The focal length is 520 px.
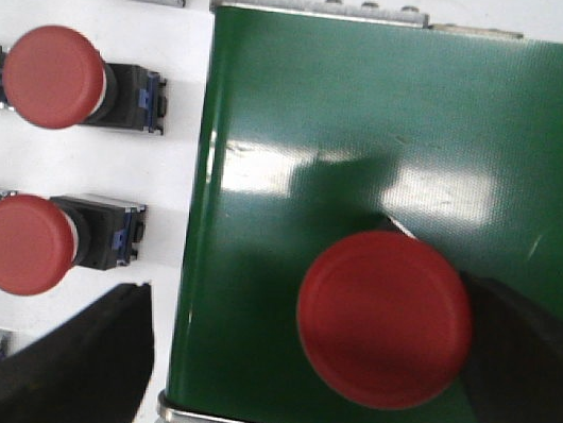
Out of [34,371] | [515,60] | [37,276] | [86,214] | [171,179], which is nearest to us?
[34,371]

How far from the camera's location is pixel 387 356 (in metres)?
0.109

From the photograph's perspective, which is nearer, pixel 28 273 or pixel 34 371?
pixel 34 371

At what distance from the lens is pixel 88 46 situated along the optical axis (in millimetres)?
196

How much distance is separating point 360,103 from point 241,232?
0.211 feet

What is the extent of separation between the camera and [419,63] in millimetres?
182

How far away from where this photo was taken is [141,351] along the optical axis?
107mm

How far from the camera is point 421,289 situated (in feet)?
0.354

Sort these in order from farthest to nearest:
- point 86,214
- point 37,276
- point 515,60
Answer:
point 86,214 > point 37,276 > point 515,60

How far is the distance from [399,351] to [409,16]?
0.123 metres

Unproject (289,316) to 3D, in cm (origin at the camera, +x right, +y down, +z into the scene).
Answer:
(0.3, 3.9, 19.4)

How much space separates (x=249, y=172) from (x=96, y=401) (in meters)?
0.115

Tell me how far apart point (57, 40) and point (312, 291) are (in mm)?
146

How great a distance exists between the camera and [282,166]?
0.629ft

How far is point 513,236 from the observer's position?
182mm

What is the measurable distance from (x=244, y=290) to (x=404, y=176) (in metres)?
0.072

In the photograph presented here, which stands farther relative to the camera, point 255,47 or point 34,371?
point 255,47

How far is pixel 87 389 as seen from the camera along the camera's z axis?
86 mm

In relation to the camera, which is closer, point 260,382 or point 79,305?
point 260,382

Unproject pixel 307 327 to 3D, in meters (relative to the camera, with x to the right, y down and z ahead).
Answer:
(0.006, 0.025, 0.112)

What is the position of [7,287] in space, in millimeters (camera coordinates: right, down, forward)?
(-103, 29, 204)

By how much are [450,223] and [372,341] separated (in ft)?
0.292

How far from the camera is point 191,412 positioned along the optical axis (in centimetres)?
20.0
